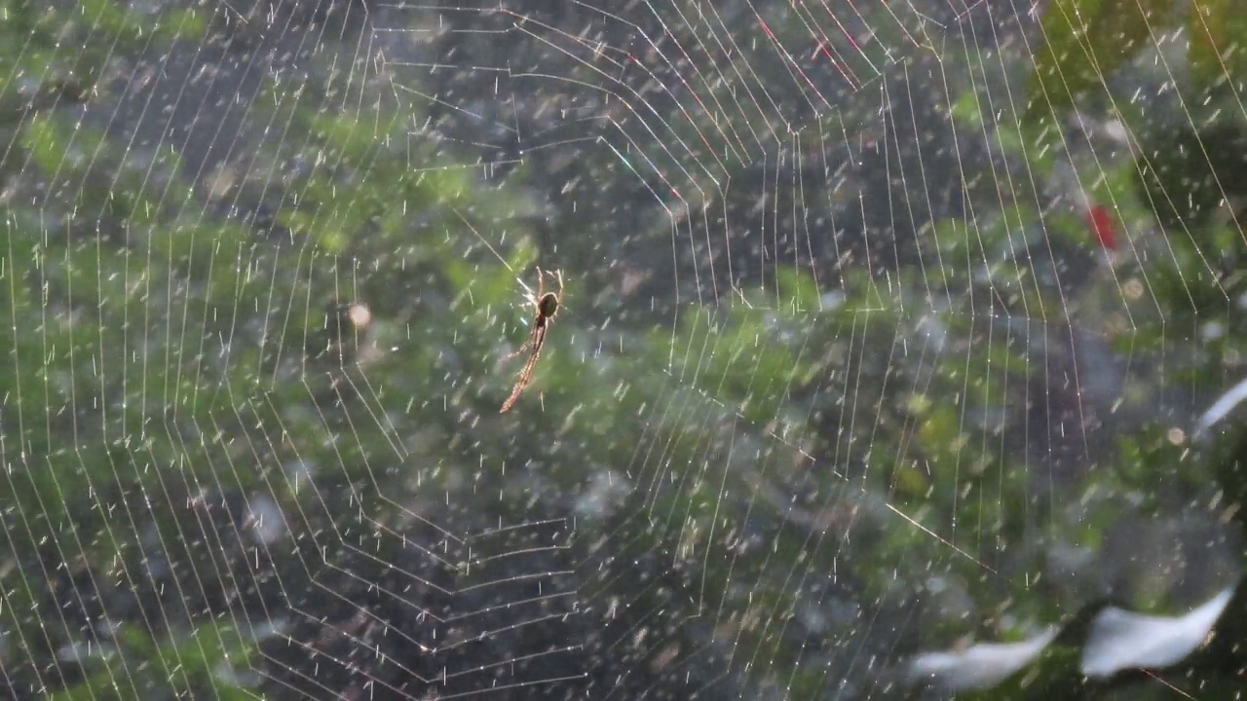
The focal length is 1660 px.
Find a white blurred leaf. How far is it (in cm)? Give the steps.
Location: (978, 664)
Edges: (909, 679), (1055, 637)
Size in the image = √((1055 - 909)² + (679 - 637)²) = 152 px
Real size ≈ 4.2 cm
Depth = focal length × real size / size in the image = 1660 × 4.2 / 152 = 45.9 cm
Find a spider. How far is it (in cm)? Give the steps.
Location: (535, 334)
Edges: (506, 411), (556, 271)
Size in the image = √((556 - 506)² + (411 - 271)²) = 149 px
Real size ≈ 4.1 cm
Depth = focal length × real size / size in the image = 1660 × 4.1 / 149 = 45.7 cm
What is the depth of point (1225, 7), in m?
0.44
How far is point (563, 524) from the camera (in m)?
0.45
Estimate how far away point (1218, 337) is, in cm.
45.0
